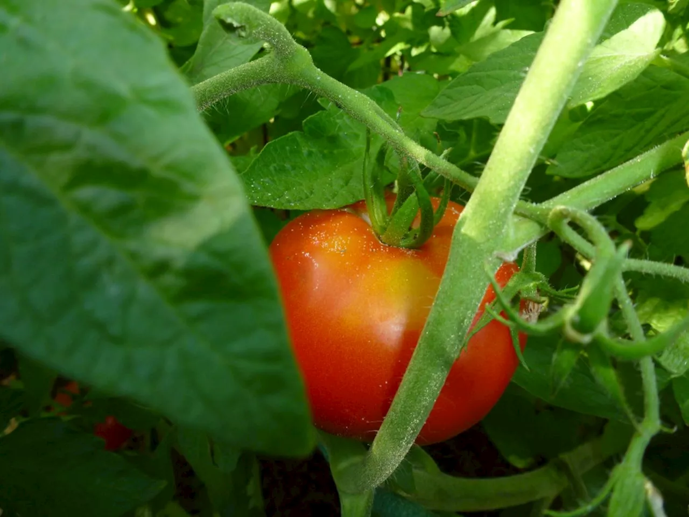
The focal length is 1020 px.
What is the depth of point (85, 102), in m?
0.178
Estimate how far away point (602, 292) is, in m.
0.203
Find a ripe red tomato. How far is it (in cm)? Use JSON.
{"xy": [379, 323], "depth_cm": 28.6}
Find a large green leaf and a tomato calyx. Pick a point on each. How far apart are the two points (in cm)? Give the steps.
Large green leaf: pixel (334, 151), depth ≈ 32.4 cm
Tomato calyx: pixel (406, 203), depth ≈ 29.7 cm
Gap across the image ≈ 2.8 cm
Depth gap = 32.4 − 29.7 = 2.7 cm
Total distance = √(gap across the image² + depth gap²) = √(2.8² + 2.7²) = 3.9 cm
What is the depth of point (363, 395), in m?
0.292
